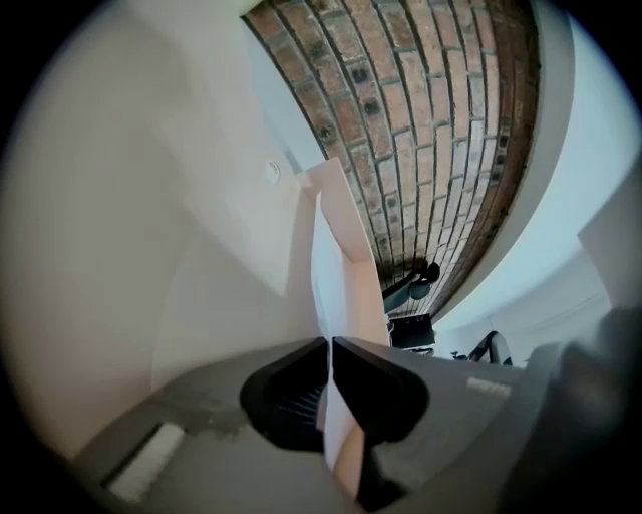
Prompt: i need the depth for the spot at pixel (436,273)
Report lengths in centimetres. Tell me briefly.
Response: It's 61.0 centimetres away.

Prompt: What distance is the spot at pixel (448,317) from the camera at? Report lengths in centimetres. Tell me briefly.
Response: Maybe 139.1 centimetres.

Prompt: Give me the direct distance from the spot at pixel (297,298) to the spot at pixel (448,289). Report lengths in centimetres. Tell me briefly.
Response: About 141.0 centimetres, straight-line.

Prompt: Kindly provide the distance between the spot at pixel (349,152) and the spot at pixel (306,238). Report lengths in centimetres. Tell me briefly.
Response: Just about 32.2 centimetres.

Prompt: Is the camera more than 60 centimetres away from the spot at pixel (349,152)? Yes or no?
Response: no

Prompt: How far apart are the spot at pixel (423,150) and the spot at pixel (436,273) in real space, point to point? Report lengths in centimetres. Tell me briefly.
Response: ~53.1 centimetres

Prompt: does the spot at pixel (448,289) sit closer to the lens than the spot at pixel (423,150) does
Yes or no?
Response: no

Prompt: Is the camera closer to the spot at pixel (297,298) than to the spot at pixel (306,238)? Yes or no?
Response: yes

